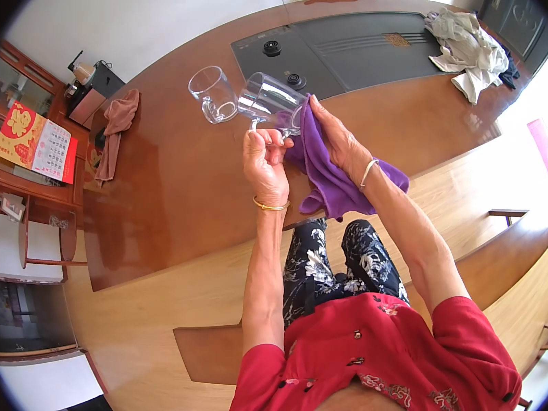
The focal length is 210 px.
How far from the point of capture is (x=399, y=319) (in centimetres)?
26.0

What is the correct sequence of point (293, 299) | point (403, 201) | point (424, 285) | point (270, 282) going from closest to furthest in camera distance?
point (424, 285)
point (403, 201)
point (270, 282)
point (293, 299)

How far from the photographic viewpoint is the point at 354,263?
21.69 inches

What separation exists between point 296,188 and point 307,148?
0.415 feet

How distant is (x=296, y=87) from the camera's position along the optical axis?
1.412 feet

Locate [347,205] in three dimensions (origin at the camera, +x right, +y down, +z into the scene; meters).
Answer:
(0.126, -0.001, 0.351)

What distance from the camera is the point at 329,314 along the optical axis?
0.36 metres

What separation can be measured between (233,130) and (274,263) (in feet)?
0.94

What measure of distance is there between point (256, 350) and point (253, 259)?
14.7cm

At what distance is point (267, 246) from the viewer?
0.33 meters

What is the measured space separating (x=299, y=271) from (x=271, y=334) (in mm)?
272

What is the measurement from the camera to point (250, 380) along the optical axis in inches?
8.35

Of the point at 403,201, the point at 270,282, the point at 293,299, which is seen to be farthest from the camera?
the point at 293,299

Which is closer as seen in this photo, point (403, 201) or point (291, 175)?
point (403, 201)

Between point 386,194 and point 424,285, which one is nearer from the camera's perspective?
point 424,285

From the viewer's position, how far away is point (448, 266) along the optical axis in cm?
20.8

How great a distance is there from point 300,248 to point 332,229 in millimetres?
496

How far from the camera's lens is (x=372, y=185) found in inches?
11.99

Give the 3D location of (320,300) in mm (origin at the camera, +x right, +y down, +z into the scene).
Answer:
(111, 227, 462)

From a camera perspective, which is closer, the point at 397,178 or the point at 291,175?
the point at 397,178

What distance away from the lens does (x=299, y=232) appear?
0.62m

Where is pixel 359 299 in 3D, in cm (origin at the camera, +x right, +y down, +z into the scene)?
(16.4, 18.2, 35.9)

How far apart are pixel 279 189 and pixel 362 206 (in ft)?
0.48
